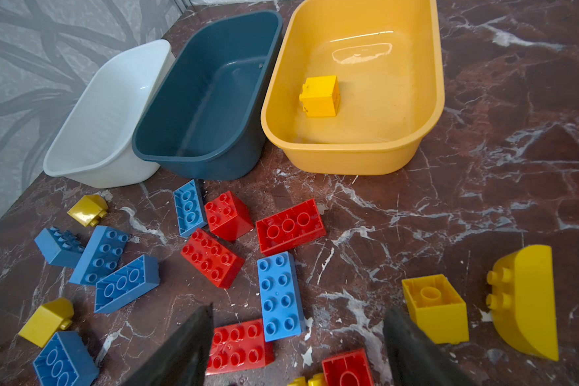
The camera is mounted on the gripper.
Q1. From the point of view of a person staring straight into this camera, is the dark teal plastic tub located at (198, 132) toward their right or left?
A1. right

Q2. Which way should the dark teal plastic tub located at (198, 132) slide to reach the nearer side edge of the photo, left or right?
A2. left

